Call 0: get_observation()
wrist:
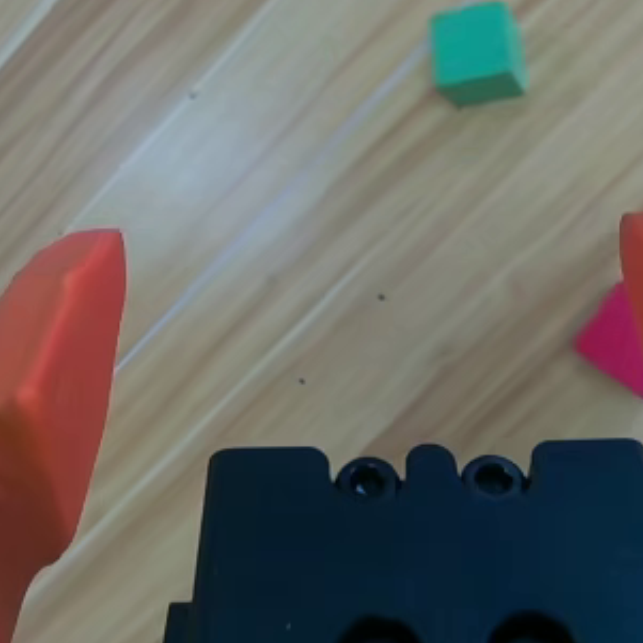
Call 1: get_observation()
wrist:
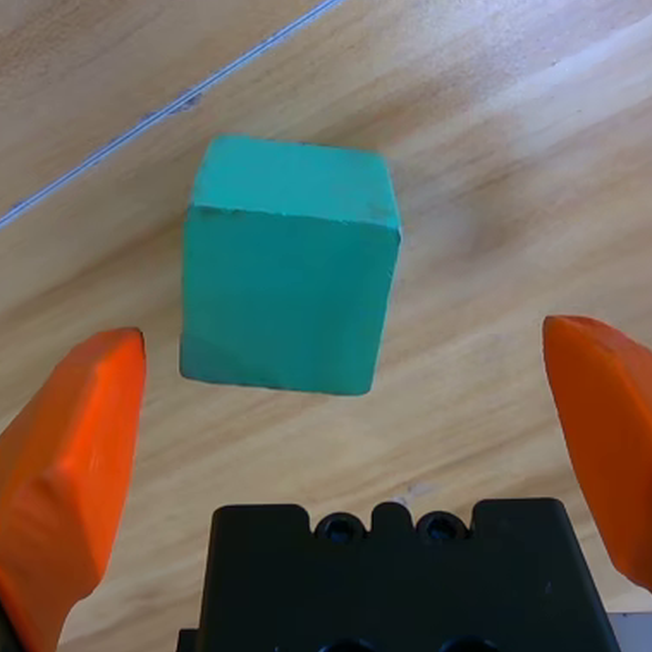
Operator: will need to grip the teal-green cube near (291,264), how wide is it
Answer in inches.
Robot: 1.6 in
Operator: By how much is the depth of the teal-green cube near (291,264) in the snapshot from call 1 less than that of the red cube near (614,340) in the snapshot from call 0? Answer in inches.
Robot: 9.9 in
